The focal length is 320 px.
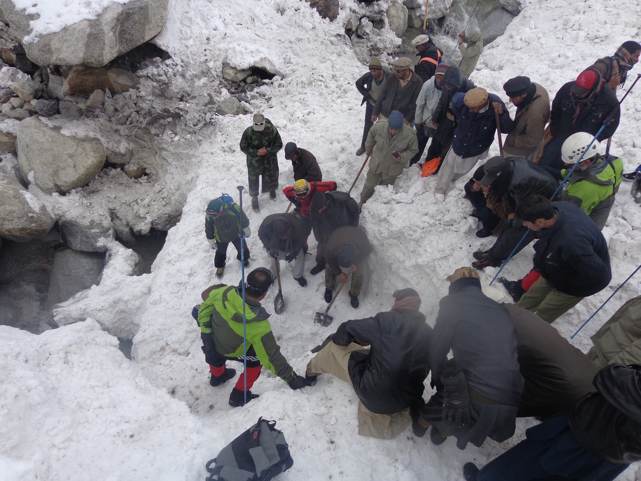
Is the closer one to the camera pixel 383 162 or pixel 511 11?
pixel 383 162

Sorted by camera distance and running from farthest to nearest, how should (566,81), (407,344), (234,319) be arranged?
(566,81) > (234,319) > (407,344)

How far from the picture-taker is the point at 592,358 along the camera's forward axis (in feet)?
10.3

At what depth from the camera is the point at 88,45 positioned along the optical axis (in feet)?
21.7

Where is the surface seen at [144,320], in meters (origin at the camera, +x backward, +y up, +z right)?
(-5.45, -1.38, -3.02)

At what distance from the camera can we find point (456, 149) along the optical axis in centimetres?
465

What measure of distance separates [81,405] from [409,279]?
173 inches

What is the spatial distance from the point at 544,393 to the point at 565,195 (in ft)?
7.50

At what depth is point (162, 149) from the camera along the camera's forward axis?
785 cm

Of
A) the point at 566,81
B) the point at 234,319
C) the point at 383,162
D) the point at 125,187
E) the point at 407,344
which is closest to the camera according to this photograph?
the point at 407,344

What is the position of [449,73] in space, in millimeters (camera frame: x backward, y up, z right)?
(-4555, 2402, 1855)

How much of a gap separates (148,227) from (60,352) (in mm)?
4105

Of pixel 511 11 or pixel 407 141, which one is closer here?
pixel 407 141

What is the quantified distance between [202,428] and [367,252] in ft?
10.7

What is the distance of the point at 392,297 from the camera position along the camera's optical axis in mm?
5359

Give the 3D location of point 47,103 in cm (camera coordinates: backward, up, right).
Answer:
(-713, 308, -613)

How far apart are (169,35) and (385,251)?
7747 millimetres

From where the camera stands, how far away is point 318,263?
5719 mm

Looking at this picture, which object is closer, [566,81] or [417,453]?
[417,453]

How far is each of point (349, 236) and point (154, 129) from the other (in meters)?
6.00

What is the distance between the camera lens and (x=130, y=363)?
4250mm

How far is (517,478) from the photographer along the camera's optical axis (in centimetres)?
246

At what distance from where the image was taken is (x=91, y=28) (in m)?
6.55
